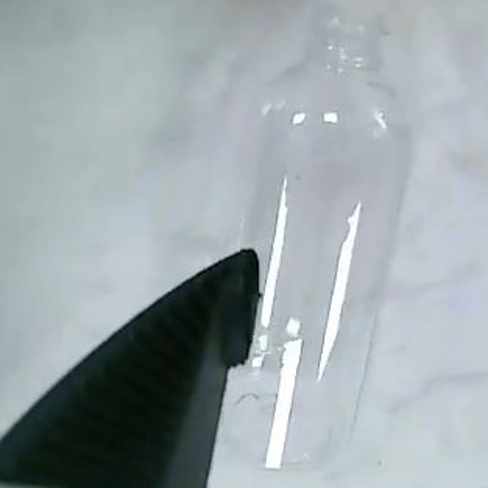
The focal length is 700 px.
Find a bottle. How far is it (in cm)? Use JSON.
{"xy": [325, 205], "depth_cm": 20.6}
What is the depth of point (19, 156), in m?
0.189
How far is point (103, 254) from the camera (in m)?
0.200
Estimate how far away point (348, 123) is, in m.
0.202
